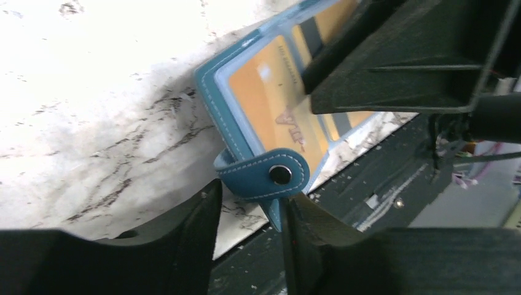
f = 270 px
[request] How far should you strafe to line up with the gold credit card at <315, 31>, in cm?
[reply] 4 centimetres right
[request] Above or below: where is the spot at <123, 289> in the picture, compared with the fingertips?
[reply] below
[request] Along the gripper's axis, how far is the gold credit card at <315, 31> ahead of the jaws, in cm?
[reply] ~8 centimetres
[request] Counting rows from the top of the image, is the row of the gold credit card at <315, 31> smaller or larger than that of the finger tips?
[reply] smaller
